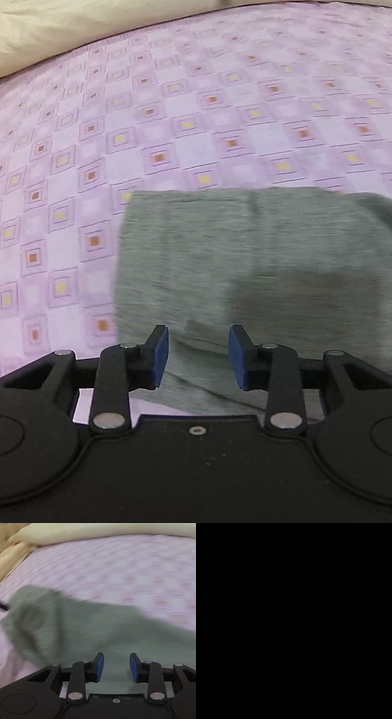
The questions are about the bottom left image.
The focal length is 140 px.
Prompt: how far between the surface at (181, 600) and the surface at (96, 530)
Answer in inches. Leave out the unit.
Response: 24.2

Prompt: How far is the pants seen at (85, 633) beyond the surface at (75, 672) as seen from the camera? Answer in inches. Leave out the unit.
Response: 8.1

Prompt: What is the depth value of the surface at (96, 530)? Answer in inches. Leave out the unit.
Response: 25.8

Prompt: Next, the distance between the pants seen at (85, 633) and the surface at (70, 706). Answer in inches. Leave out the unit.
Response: 9.2

